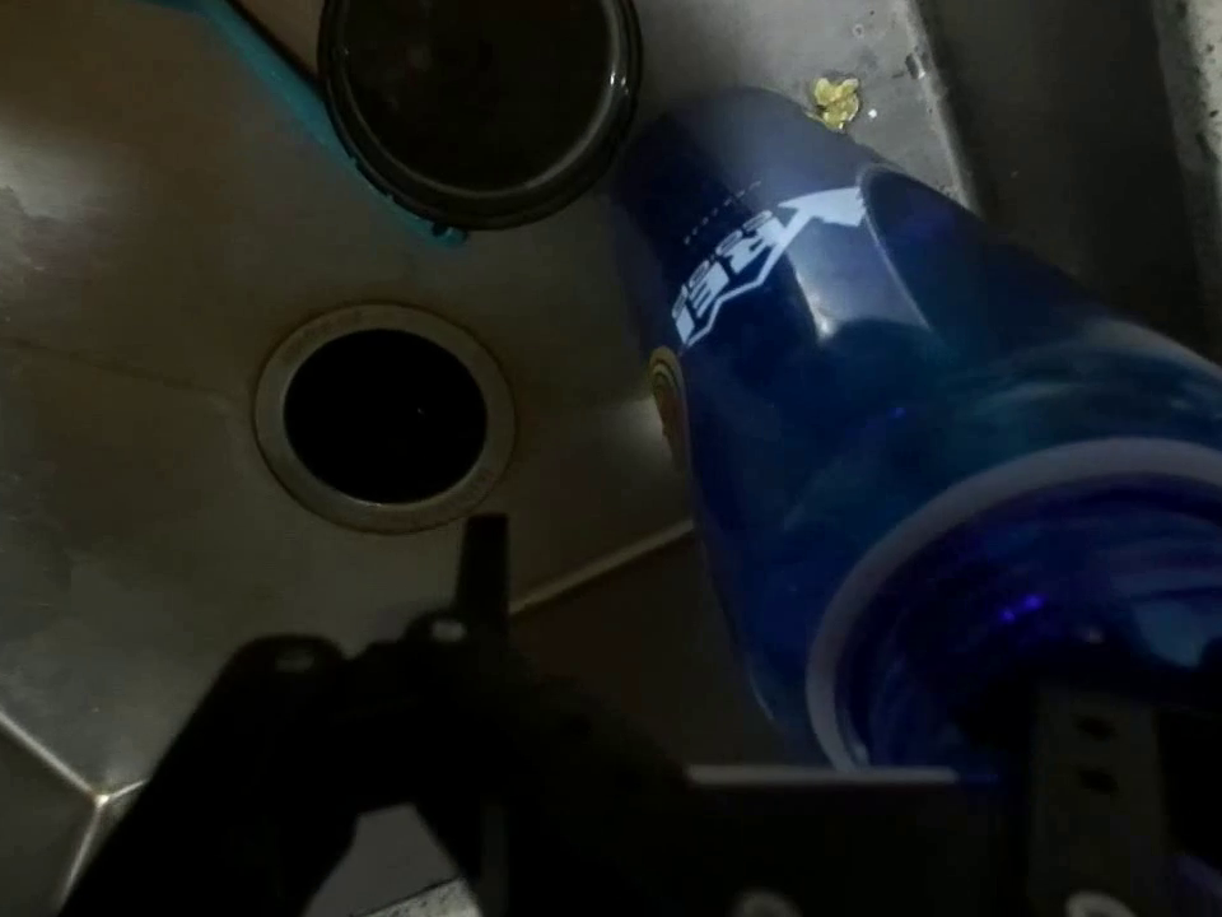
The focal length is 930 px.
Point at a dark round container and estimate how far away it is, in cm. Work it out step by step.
Position in the image: (476, 87)
Edge pixels: (331, 114), (632, 114)
Size in the image = 632 − 331 = 301 px
Actual size ≈ 10.8 cm
Distance = focal length × actual size ÷ size in the image = 930 × 10.8 ÷ 301 = 33.4 cm
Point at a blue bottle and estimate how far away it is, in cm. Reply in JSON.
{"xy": [1003, 492], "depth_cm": 12.7}
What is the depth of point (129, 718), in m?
0.49
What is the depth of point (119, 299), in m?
0.38
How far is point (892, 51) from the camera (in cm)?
34.7
